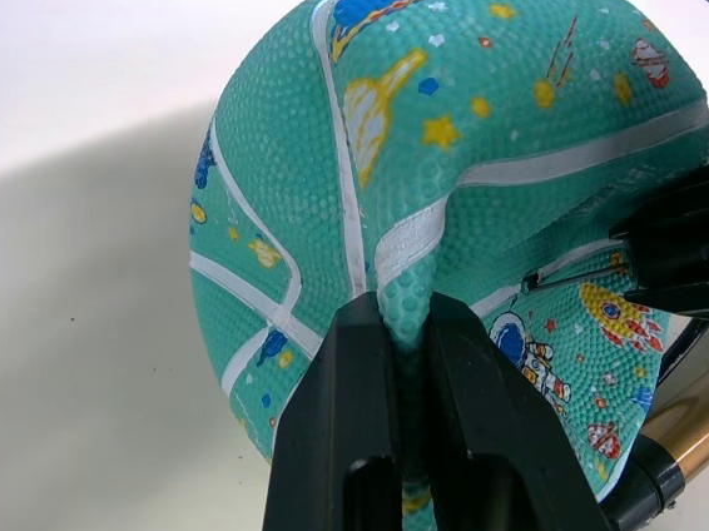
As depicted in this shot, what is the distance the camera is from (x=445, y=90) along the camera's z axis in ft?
0.253

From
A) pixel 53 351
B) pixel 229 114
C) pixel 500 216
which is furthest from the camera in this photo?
pixel 53 351

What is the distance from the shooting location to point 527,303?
0.145m

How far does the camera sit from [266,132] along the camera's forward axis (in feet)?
0.362

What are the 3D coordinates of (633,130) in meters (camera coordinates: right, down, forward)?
(0.062, -0.030, 0.109)

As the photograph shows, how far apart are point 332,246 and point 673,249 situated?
0.102m

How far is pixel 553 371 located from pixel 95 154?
0.223 m

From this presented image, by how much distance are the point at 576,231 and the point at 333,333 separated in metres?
0.101

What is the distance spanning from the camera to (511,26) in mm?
89

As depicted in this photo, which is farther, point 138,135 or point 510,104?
point 138,135

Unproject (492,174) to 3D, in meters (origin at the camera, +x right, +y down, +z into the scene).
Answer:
(0.025, -0.017, 0.089)

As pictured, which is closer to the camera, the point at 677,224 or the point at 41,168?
the point at 677,224

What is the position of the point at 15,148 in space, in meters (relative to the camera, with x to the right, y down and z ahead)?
(-0.162, -0.056, 0.230)

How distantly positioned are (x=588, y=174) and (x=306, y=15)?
0.224ft

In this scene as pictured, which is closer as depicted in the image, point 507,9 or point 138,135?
point 507,9

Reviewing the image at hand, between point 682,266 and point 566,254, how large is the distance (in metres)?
0.031

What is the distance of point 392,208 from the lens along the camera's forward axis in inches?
3.01

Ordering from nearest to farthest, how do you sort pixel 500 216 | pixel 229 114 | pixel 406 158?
pixel 406 158 → pixel 500 216 → pixel 229 114

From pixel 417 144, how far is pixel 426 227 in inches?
0.50

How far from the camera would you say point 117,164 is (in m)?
0.237

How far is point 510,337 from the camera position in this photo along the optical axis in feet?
0.462

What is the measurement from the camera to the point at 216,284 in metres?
0.140

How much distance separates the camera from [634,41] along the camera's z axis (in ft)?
0.354
